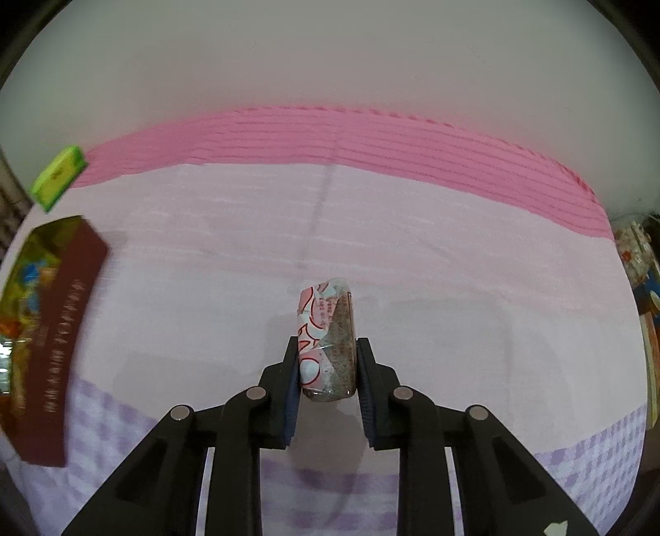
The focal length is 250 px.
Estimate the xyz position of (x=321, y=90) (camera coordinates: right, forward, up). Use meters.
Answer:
(-0.008, 0.259, 0.240)

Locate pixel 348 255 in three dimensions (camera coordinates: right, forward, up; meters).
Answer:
(0.016, 0.196, 0.019)

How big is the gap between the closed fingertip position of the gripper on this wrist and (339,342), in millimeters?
24

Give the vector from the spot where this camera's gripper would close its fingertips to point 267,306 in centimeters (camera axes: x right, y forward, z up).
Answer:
(-4.2, 4.1, 1.7)

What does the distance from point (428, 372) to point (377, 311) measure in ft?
0.187

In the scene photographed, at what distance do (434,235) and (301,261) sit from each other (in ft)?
0.394

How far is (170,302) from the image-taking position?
0.164 metres

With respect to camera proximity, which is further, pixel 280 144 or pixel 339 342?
pixel 280 144

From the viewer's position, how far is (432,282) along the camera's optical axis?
0.191 metres

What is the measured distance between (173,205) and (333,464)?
253mm

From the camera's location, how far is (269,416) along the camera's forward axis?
72 millimetres

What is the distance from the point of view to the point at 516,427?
0.134 m

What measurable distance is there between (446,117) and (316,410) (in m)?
0.351

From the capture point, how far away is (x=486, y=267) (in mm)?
201

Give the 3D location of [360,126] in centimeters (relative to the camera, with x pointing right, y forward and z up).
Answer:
(4.0, 27.0, 18.7)

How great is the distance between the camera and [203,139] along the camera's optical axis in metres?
0.255

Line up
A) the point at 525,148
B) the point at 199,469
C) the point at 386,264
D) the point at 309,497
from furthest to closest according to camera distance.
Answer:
the point at 525,148, the point at 386,264, the point at 309,497, the point at 199,469

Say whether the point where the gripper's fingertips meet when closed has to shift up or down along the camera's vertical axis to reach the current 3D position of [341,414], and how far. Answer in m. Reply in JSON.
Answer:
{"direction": "down", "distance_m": 0.047}

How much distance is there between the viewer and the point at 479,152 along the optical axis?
267 mm

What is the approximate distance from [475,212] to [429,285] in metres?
0.110

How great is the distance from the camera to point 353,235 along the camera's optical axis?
0.204 m

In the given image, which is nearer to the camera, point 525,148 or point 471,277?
point 471,277

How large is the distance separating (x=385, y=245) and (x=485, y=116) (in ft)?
0.803

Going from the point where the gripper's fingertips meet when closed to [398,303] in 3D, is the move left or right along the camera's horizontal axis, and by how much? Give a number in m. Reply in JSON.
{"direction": "right", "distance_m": 0.050}

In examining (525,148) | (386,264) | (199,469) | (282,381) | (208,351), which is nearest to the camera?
(199,469)

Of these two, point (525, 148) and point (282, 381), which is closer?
point (282, 381)

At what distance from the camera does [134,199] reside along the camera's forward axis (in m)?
0.208
